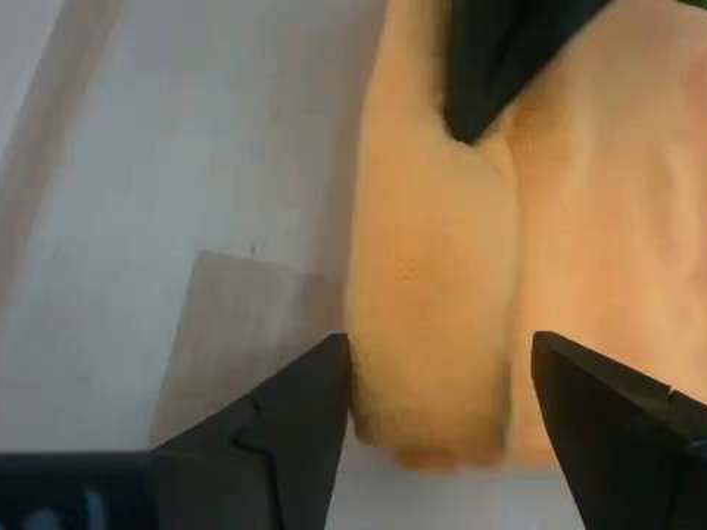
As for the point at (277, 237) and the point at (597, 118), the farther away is the point at (597, 118).
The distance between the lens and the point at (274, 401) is 72 millimetres.
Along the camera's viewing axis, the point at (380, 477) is 126 millimetres out.
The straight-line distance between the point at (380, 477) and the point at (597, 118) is 131 millimetres.
